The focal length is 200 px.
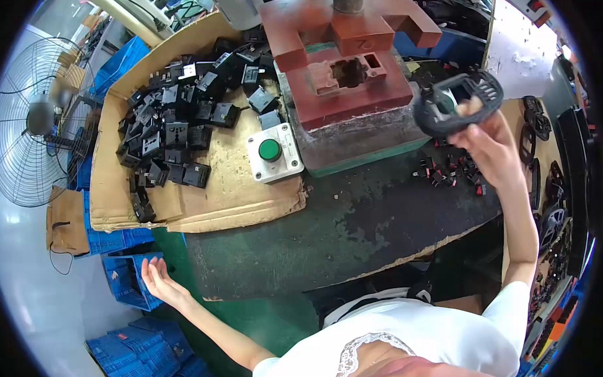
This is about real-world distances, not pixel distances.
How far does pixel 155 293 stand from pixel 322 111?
0.43 m

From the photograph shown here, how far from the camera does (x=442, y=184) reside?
10.67 inches

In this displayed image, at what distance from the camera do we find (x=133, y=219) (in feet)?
1.09

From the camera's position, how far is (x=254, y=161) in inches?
10.49

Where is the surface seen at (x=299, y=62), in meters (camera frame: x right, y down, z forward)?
(-0.001, -0.084, 0.117)

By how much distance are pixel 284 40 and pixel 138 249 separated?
1.81 meters

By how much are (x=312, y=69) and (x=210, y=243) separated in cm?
31.2

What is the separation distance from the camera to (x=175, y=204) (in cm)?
32.7

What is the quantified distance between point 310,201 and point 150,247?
1.54 metres

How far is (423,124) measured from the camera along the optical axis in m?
0.16

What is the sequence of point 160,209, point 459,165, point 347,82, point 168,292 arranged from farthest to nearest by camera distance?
point 160,209 → point 168,292 → point 459,165 → point 347,82

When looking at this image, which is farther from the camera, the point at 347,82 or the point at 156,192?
the point at 156,192

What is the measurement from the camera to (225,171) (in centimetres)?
32.3

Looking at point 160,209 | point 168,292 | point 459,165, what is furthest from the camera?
point 160,209

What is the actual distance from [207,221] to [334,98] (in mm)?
277

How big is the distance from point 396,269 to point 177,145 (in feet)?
1.67

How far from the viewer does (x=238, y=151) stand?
32.3 cm

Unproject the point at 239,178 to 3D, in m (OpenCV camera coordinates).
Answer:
(-0.101, -0.016, 0.318)

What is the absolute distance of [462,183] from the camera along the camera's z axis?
0.27 metres

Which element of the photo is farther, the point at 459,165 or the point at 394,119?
the point at 459,165

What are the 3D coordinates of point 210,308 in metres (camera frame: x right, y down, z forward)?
(-0.785, 1.060, 1.421)

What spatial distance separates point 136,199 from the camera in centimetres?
32.2

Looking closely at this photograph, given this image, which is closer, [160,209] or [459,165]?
[459,165]
